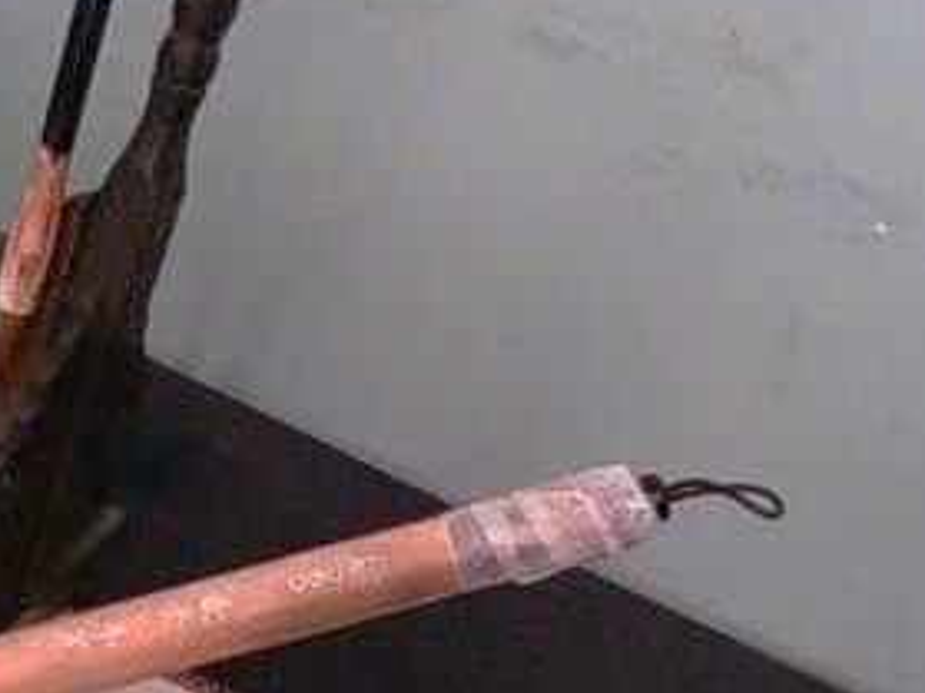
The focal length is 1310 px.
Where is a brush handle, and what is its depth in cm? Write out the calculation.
Pixel: (588, 515)
Edge pixels: (298, 554), (319, 631)
Span in pixels = sqrt((319 - 298)**2 + (631 - 554)**2) = 80 px
True span ~ 1.3 cm
Distance = focal length * true span / span in pixels = 1310 * 1.3 / 80 = 21.3 cm
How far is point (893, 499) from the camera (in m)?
0.446
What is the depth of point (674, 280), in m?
0.440
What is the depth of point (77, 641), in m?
0.215
